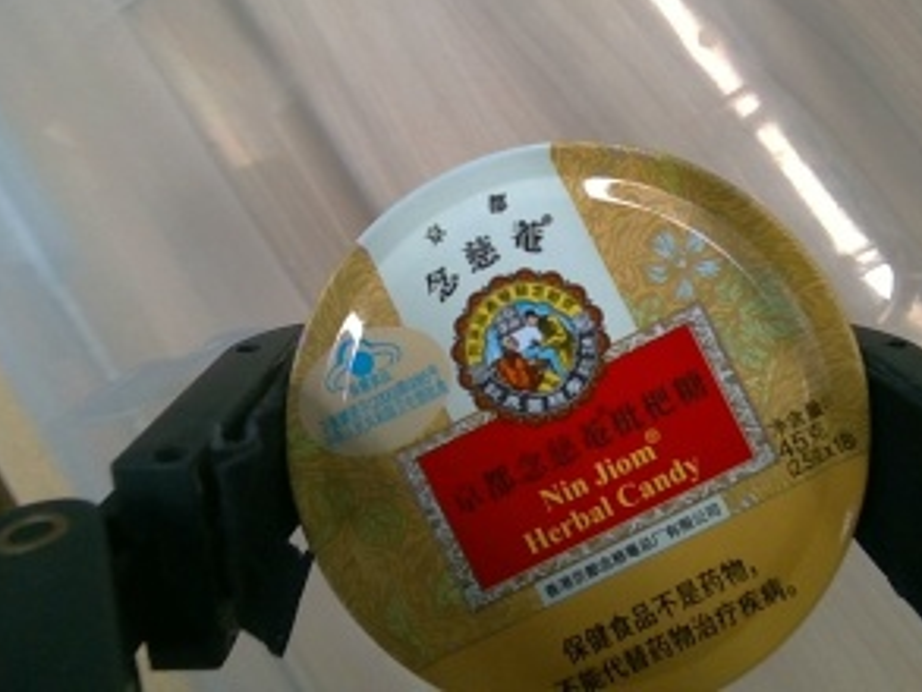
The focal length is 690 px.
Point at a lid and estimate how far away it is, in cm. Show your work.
Location: (580, 441)
Edge pixels: (291, 418), (866, 418)
Apparent span = 866 − 291 = 575 px
Real span ≈ 6.5 cm
Distance = focal length × real span ÷ apparent span = 690 × 6.5 ÷ 575 = 7.8 cm
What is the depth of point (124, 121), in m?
0.192
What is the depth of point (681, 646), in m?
0.076
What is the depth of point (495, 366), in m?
0.076
